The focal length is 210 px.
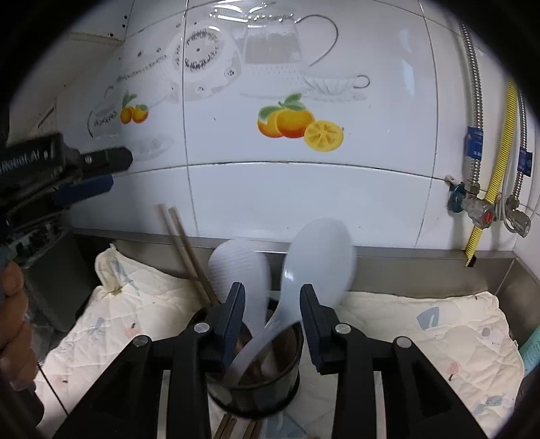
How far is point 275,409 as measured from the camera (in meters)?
0.164

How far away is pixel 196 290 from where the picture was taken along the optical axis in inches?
12.18

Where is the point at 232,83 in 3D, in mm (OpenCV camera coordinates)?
(-46, -177, 196)

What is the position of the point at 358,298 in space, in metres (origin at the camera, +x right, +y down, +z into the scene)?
(0.125, 0.094, 0.267)

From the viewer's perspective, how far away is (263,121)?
8.49 inches

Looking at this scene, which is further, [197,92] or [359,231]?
[359,231]

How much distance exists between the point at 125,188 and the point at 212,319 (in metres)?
0.319

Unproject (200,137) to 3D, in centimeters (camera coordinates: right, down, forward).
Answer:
(-8.9, -12.1, 23.3)

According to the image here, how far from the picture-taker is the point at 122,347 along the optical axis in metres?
0.222

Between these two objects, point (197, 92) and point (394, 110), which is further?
point (197, 92)

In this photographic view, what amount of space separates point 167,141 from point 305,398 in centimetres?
37.3

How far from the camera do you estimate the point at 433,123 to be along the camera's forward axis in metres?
0.174

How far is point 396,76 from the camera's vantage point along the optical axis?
15.9 centimetres

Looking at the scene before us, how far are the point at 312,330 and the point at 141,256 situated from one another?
334 mm

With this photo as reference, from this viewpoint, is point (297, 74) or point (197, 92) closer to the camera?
point (297, 74)

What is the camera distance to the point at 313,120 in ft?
0.679

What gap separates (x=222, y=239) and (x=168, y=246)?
3.41 inches

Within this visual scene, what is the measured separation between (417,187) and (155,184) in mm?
373

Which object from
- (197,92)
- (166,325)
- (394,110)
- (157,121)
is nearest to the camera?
(394,110)

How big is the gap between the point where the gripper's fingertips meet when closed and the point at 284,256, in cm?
13.5

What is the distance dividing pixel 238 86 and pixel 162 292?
13.38 inches

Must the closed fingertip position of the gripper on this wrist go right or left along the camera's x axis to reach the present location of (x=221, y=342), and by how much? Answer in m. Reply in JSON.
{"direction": "left", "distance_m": 0.020}

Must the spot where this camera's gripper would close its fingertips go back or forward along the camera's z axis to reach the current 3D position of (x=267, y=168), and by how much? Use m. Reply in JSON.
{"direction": "forward", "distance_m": 0.113}

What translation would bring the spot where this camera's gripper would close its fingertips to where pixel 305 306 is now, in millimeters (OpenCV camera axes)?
(17, 2, -26)

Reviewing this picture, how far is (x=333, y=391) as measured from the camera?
0.186 m

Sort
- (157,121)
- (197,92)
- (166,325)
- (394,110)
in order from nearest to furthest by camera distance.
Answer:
1. (394,110)
2. (197,92)
3. (157,121)
4. (166,325)

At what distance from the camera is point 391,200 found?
0.767ft
